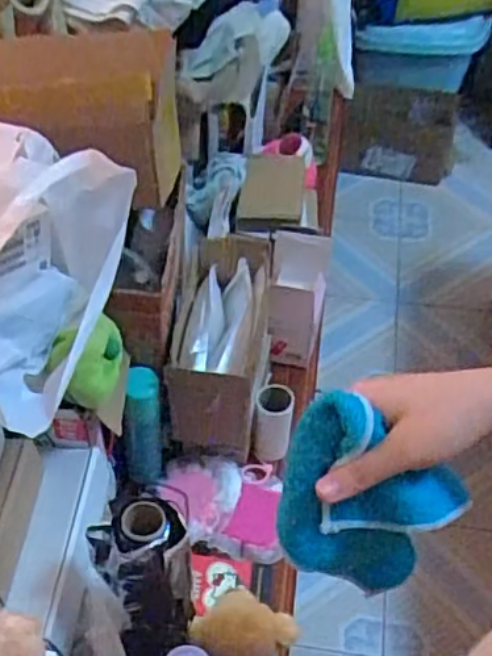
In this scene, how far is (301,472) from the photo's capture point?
431 mm

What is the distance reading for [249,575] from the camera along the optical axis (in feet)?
2.682

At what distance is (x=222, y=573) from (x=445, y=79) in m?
1.729

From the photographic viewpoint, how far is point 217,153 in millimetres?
1183

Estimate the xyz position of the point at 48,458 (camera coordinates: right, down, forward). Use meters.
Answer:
(-0.196, 0.128, 0.712)

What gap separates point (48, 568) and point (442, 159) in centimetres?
197.1

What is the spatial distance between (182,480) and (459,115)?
66.83 inches

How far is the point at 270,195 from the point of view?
1.220m

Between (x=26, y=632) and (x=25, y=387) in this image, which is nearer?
(x=26, y=632)

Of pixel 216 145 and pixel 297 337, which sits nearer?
pixel 297 337

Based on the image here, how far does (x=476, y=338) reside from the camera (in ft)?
6.900

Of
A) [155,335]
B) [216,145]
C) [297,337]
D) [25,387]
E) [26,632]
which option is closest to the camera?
[26,632]

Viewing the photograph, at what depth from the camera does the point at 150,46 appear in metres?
0.765

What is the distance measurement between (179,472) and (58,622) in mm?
327

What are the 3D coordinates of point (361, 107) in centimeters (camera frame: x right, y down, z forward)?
(27.0, -52.0, 205.3)

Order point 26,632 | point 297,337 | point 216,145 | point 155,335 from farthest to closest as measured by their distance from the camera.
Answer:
point 216,145, point 297,337, point 155,335, point 26,632

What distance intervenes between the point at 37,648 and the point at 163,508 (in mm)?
172

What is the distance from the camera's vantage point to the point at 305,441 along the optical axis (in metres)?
0.429

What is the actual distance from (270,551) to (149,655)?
21.9 centimetres

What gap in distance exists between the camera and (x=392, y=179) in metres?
2.295

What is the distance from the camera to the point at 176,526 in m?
0.540

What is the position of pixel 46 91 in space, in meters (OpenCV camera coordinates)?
(-0.182, -0.206, 0.710)
